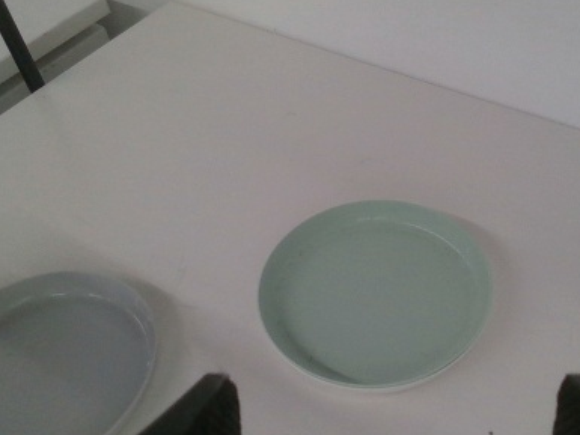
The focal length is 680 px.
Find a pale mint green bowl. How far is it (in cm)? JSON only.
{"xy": [374, 292], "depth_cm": 55.0}
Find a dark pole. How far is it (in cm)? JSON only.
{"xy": [9, 27], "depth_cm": 74.9}
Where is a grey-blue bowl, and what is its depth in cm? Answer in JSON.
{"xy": [30, 374], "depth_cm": 52.9}
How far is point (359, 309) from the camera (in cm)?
54.2
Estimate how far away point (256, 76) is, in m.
0.778
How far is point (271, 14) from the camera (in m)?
0.821
